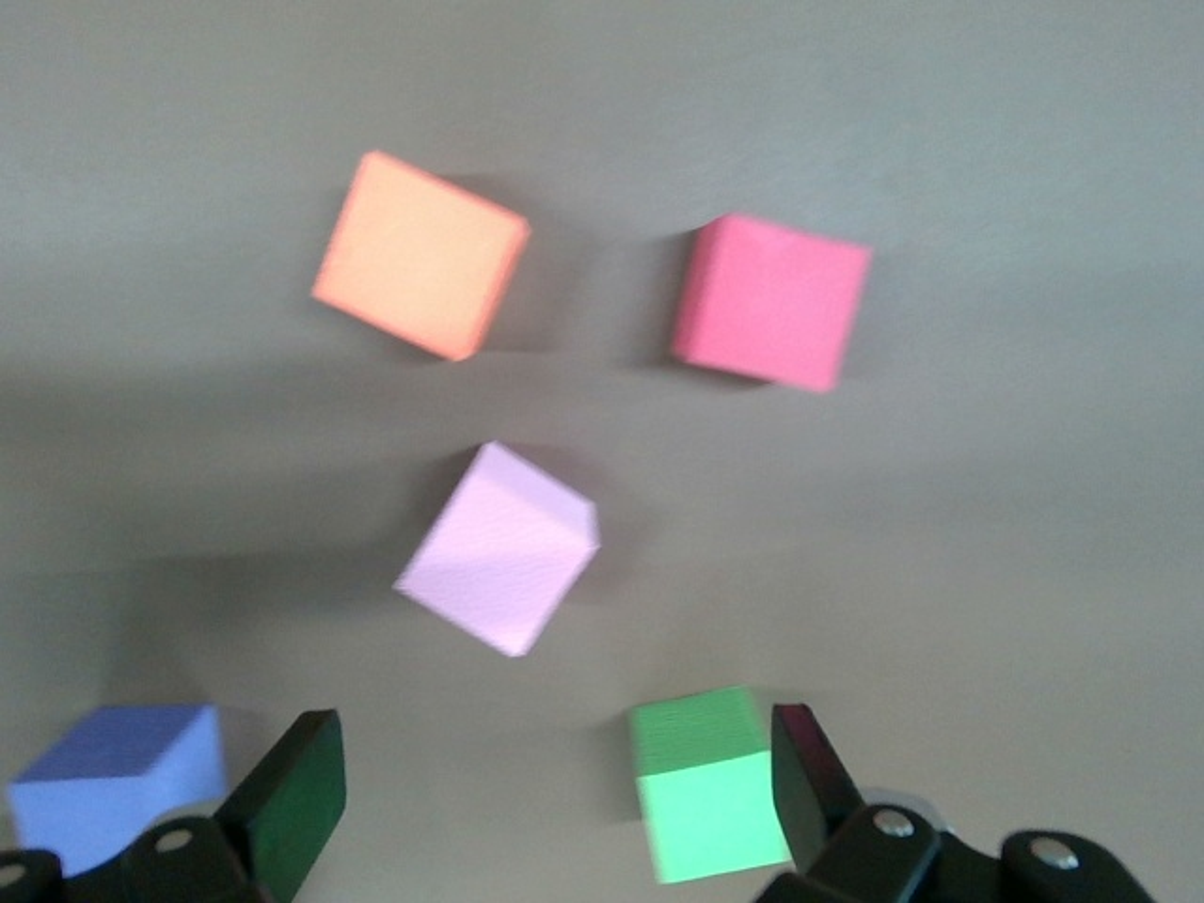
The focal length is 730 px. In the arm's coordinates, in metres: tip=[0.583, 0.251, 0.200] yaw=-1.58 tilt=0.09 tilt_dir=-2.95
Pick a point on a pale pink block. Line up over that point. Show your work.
Pale pink block: at (512, 540)
Going straight down, the gripper lands at: (571, 523)
Error right in the picture ≈ -0.024 m
Error up in the picture ≈ -0.003 m
Picture right, in the arm's axes = (cos(yaw), sin(yaw)) = (cos(-1.58), sin(-1.58)) = (-0.009, -1.000)
Picture up, in the arm's axes = (-sin(yaw), cos(yaw)) = (1.000, -0.009)
Move = error right × picture right + error up × picture up = -0.024 × (-0.009, -1.000) + (-0.003) × (1.000, -0.009) = (-0.003, 0.024) m
Goal = tip + move = (0.583, 0.251) + (-0.003, 0.024) = (0.580, 0.275) m
Length of the move = √((-0.003)² + 0.024²) = 0.024 m
Already lined up (within 0.02 m)? 0.024 ≥ 0.02, so no
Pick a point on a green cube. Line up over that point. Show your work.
Green cube: at (700, 744)
Going straight down, the gripper lands at: (571, 523)
Error right in the picture ≈ 0.060 m
Error up in the picture ≈ -0.114 m
Picture right, in the arm's axes = (cos(yaw), sin(yaw)) = (cos(-1.58), sin(-1.58)) = (-0.009, -1.000)
Picture up, in the arm's axes = (-sin(yaw), cos(yaw)) = (1.000, -0.009)
Move = error right × picture right + error up × picture up = 0.060 × (-0.009, -1.000) + (-0.114) × (1.000, -0.009) = (-0.115, -0.059) m
Goal = tip + move = (0.583, 0.251) + (-0.115, -0.059) = (0.468, 0.192) m
Length of the move = √((-0.115)² + (-0.059)²) = 0.129 m
Already lined up (within 0.02 m)? 0.129 ≥ 0.02, so no
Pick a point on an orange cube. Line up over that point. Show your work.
Orange cube: at (424, 253)
Going straight down, the gripper lands at: (571, 523)
Error right in the picture ≈ -0.054 m
Error up in the picture ≈ 0.113 m
Picture right, in the arm's axes = (cos(yaw), sin(yaw)) = (cos(-1.58), sin(-1.58)) = (-0.009, -1.000)
Picture up, in the arm's axes = (-sin(yaw), cos(yaw)) = (1.000, -0.009)
Move = error right × picture right + error up × picture up = -0.054 × (-0.009, -1.000) + 0.113 × (1.000, -0.009) = (0.113, 0.053) m
Goal = tip + move = (0.583, 0.251) + (0.113, 0.053) = (0.696, 0.304) m
Length of the move = √(0.113² + 0.053²) = 0.125 m
Already lined up (within 0.02 m)? 0.125 ≥ 0.02, so no
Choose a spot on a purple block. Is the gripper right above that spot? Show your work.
Purple block: at (136, 762)
Going straight down, the gripper lands at: (571, 523)
Error right in the picture ≈ -0.201 m
Error up in the picture ≈ -0.111 m
Picture right, in the arm's axes = (cos(yaw), sin(yaw)) = (cos(-1.58), sin(-1.58)) = (-0.009, -1.000)
Picture up, in the arm's axes = (-sin(yaw), cos(yaw)) = (1.000, -0.009)
Move = error right × picture right + error up × picture up = -0.201 × (-0.009, -1.000) + (-0.111) × (1.000, -0.009) = (-0.109, 0.202) m
Goal = tip + move = (0.583, 0.251) + (-0.109, 0.202) = (0.474, 0.453) m
Length of the move = √((-0.109)² + 0.202²) = 0.230 m
Lined up (within 0.02 m)? 0.230 ≥ 0.02, so no
